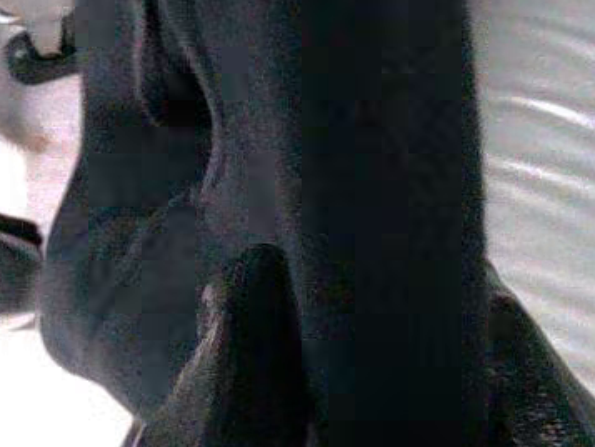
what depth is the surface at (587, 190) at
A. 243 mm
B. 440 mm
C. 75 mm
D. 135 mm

B

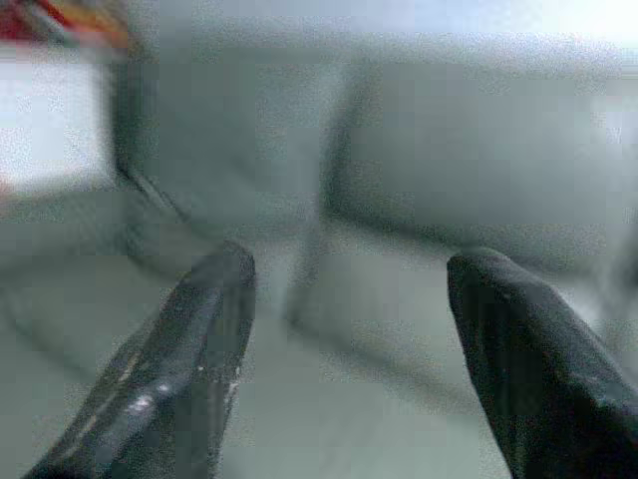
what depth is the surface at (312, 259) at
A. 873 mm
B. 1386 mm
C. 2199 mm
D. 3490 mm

A

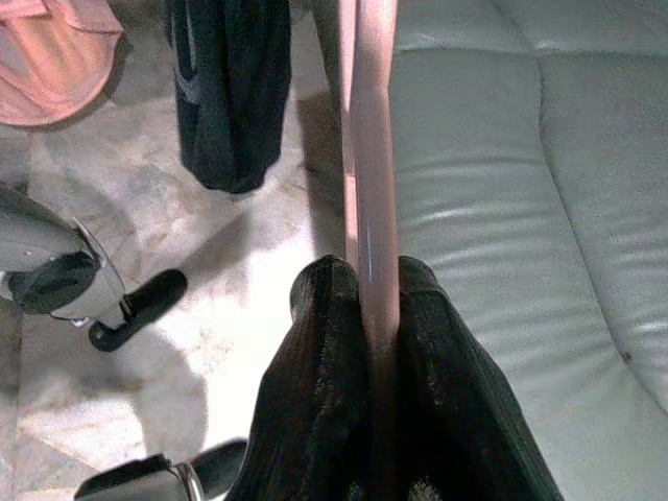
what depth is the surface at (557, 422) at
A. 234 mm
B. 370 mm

B

